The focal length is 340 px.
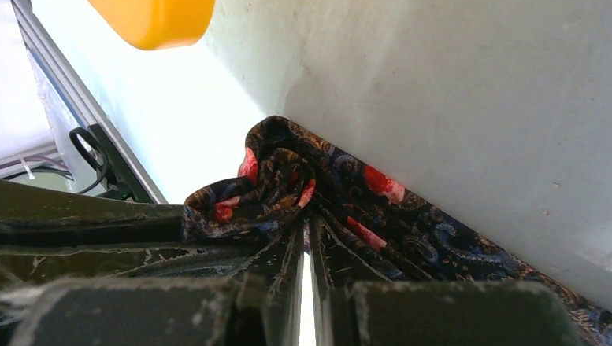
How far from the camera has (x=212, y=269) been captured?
0.105m

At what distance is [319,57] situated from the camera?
118 millimetres

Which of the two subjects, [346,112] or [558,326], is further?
[346,112]

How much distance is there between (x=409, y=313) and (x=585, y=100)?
0.071m

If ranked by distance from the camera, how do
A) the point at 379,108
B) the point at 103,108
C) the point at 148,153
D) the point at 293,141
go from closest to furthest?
the point at 379,108 < the point at 293,141 < the point at 148,153 < the point at 103,108

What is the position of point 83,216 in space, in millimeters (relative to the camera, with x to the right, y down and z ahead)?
(-59, 12, 89)

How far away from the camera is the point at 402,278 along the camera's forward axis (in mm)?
118

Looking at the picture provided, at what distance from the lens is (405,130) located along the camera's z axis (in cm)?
10.6

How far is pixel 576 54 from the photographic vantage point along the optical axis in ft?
0.232

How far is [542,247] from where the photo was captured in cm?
9.0

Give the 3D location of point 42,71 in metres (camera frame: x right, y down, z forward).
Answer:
(-0.330, -0.128, 0.423)

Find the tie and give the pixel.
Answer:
(419,234)

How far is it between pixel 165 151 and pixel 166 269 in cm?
17.7

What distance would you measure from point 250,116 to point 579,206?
0.415ft

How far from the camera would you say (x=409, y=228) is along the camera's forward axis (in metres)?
0.112

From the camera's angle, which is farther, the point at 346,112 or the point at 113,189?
the point at 113,189

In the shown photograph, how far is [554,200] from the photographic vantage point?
0.274ft

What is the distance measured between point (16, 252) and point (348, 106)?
9.9 centimetres
